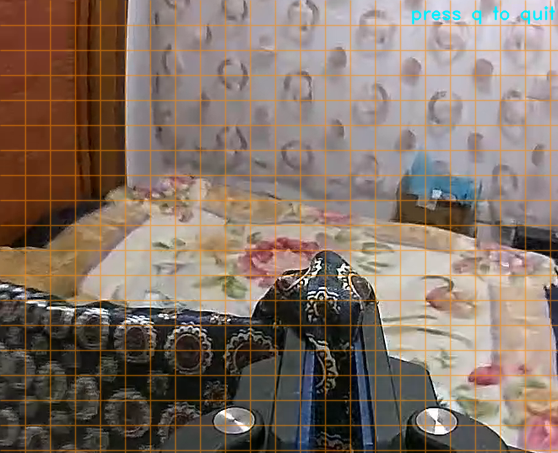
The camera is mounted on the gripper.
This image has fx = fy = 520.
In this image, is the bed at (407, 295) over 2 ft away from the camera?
Yep.

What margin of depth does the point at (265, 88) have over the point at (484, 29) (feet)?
1.3

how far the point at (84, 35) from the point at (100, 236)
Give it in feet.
1.9

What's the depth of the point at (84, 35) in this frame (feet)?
4.7

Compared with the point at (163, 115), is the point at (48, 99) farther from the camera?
Nope.

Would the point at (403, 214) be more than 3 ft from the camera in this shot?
Yep.

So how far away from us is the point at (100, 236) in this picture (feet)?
4.4

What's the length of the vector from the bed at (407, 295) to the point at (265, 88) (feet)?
4.4

